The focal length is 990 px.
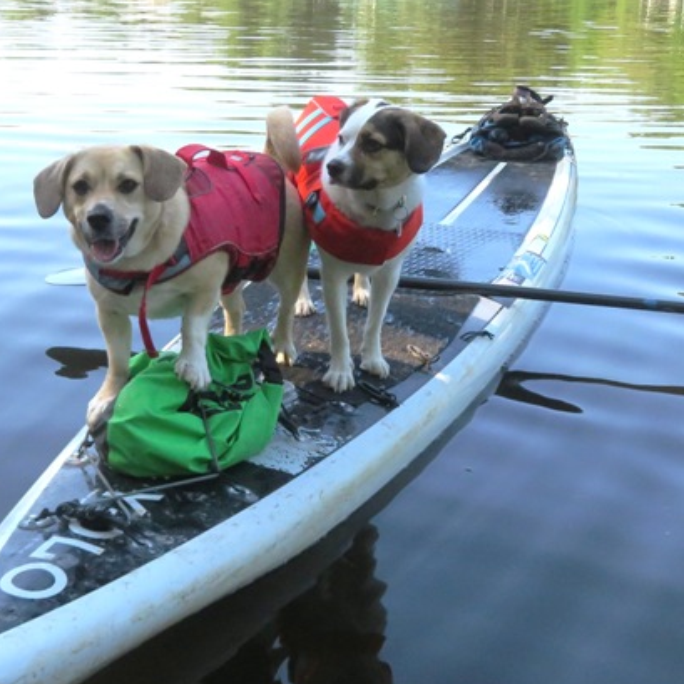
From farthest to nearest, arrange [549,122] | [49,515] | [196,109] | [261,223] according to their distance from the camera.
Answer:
[196,109] → [549,122] → [261,223] → [49,515]

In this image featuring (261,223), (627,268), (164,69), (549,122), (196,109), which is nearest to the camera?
(261,223)

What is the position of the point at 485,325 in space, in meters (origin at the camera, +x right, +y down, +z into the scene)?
(0.90, -0.11, 6.39)

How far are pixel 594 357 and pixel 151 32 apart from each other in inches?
780

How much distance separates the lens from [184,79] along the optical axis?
16446mm

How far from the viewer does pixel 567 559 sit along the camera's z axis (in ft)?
15.1

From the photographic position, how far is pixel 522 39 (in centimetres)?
2421

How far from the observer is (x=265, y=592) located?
425 cm

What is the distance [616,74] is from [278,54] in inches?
261

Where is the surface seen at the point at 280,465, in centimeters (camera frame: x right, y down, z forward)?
(-29, 56, 456)

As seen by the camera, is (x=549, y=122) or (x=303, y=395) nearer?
(x=303, y=395)

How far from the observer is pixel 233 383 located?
458 centimetres

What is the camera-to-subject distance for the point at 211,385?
4.46 m

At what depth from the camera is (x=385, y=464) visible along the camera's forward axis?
193 inches

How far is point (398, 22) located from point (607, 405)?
23.9 m

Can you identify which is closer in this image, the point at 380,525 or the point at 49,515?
the point at 49,515

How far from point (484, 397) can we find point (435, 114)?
8.69m

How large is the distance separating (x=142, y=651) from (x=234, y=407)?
1.13m

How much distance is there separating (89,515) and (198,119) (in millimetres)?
9964

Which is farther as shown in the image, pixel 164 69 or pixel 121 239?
pixel 164 69

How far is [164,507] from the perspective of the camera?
409 cm

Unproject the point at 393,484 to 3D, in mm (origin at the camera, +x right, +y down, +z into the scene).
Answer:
(256, 714, 5086)

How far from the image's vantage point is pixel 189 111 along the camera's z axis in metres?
13.6
